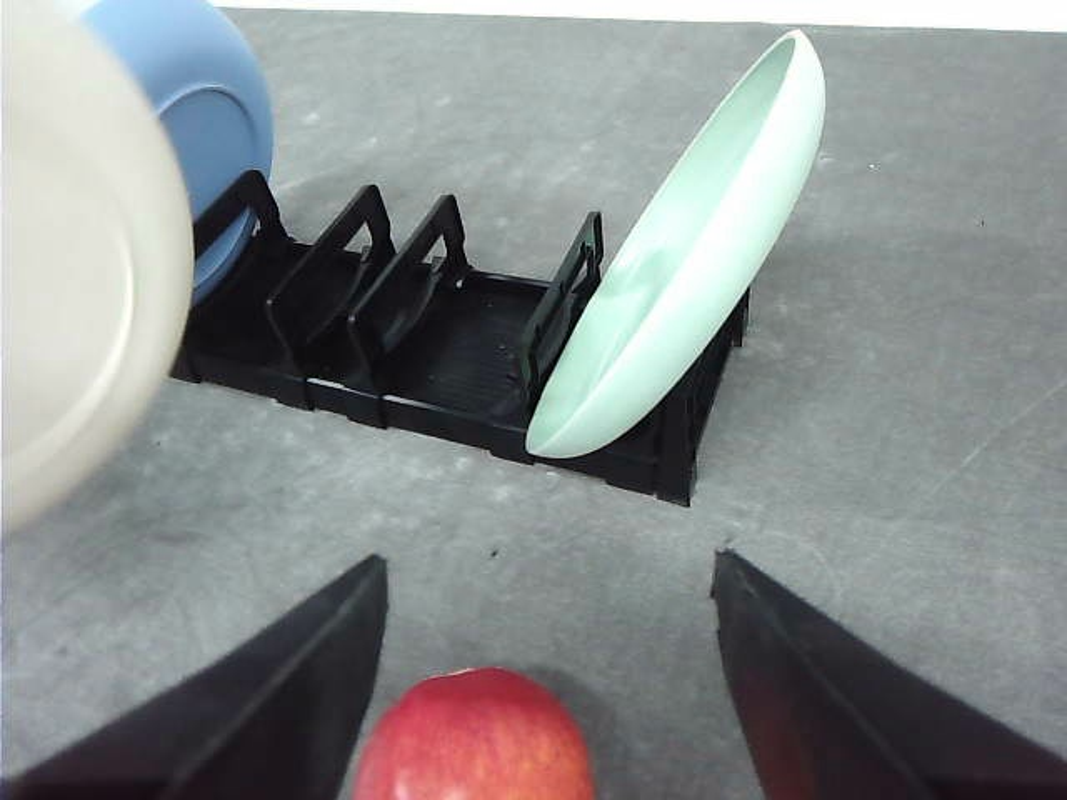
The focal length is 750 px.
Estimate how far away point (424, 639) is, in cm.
33.0
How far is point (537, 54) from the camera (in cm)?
68.4
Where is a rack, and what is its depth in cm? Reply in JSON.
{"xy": [387, 337], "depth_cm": 41.0}
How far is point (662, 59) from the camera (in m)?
0.645
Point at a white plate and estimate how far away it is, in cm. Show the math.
Location: (97, 240)
Endpoints: (97, 44), (97, 464)
Size in the image = 464 − 44 = 420 px
True size ≈ 14.6 cm
Distance from the camera = focal length × true size ÷ size in the image = 750 × 14.6 ÷ 420 = 26.1 cm
